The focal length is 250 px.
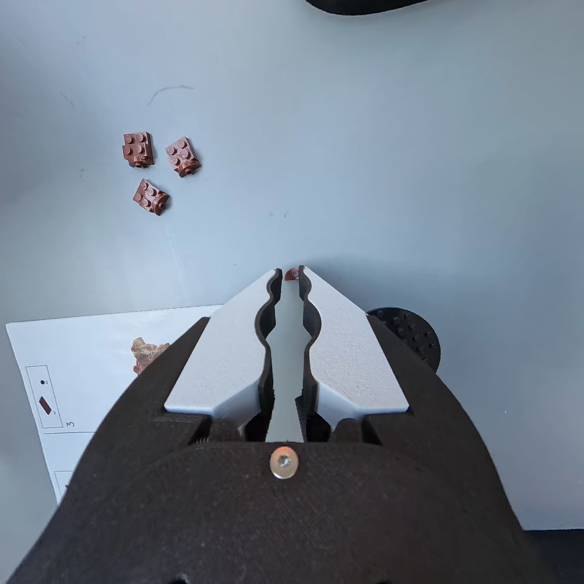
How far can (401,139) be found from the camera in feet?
0.480

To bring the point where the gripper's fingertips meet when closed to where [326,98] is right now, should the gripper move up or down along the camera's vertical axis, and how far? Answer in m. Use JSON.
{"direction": "up", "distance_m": 0.102}

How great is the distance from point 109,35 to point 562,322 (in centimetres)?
33.4

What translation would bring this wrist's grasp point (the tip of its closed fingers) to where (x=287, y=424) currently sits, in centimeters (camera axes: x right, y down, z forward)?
(-0.3, 11.2, 2.9)

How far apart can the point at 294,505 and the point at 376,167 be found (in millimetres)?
164

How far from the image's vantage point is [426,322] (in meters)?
0.159

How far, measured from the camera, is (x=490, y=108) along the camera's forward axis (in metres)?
0.139

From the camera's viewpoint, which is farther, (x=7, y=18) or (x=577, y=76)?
(x=7, y=18)

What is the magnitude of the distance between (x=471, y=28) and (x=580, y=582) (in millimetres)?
339

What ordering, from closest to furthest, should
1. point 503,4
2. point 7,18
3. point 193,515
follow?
point 193,515, point 503,4, point 7,18

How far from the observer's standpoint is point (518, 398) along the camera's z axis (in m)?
0.161

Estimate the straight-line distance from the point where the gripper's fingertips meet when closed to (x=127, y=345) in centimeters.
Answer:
13.9

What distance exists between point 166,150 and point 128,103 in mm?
40

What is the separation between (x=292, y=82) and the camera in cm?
14.8

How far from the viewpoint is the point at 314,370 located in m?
0.074

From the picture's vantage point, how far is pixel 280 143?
15.4cm

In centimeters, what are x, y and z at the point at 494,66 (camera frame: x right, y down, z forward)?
(11.2, -12.5, 13.6)

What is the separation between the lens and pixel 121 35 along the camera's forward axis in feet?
0.502

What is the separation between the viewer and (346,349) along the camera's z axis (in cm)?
8.1

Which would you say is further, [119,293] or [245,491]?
[119,293]

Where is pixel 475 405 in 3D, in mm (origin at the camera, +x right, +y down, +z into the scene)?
(124, 76, 165)

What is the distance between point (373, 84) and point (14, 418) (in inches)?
14.41

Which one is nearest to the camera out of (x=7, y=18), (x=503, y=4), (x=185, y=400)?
(x=185, y=400)

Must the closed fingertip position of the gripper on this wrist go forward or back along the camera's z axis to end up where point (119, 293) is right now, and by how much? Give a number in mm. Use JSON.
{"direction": "forward", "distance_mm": 27}

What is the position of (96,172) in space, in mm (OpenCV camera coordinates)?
(-134, -82, 168)

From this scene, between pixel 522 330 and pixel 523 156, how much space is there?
0.341 ft
